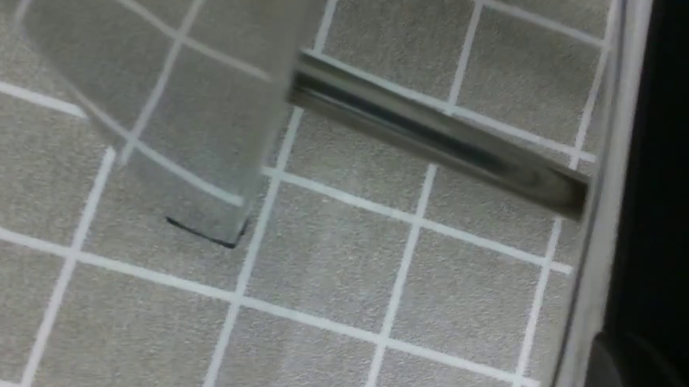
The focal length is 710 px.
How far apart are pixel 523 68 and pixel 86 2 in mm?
147

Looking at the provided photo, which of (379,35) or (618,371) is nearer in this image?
(618,371)

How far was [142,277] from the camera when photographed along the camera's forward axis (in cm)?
21.8

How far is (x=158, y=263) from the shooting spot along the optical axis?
0.219 meters

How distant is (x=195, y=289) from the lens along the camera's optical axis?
22.1cm

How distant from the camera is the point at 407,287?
23.6 cm

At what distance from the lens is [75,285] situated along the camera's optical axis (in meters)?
0.213

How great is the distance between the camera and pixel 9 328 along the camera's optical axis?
8.19 inches

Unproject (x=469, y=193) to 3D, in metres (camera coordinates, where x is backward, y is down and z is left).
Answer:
(-0.245, 0.000, -0.043)

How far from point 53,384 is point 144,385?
0.082 ft

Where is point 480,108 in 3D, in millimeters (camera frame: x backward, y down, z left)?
(-249, -30, -48)

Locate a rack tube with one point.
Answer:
[431,136]

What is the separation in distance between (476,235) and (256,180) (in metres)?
0.077

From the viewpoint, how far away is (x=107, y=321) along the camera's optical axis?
0.214 m

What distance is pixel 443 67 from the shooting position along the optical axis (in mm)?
248

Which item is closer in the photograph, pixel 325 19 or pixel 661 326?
pixel 661 326

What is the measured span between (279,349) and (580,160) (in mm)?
127

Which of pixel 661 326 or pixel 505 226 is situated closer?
pixel 661 326
